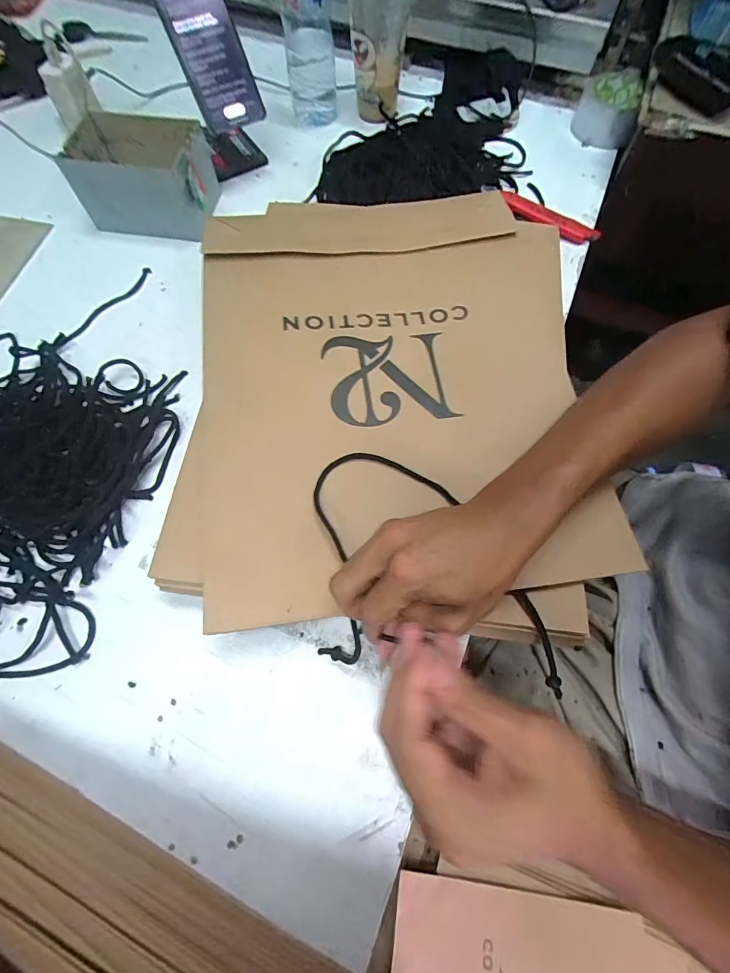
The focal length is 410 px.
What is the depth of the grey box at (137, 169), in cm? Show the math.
Edge pixels: (60, 170), (214, 171)
Physical span ≈ 18.8 cm
Span in the image = √((214 - 60)² + (171 - 170)²) = 154 px
Distance = focal length · physical span / span in the image = 410 · 18.8 / 154 = 50.1 cm
